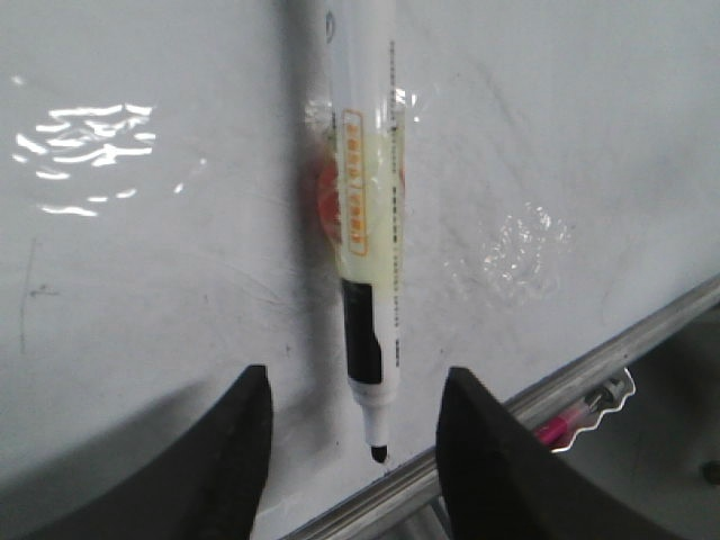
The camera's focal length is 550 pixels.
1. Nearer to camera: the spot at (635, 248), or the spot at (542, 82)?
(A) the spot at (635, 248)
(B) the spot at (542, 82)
B
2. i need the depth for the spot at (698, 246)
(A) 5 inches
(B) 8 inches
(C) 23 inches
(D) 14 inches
D
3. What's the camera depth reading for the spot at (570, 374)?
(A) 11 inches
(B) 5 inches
A
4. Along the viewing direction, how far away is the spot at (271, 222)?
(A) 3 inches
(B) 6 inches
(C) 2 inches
B
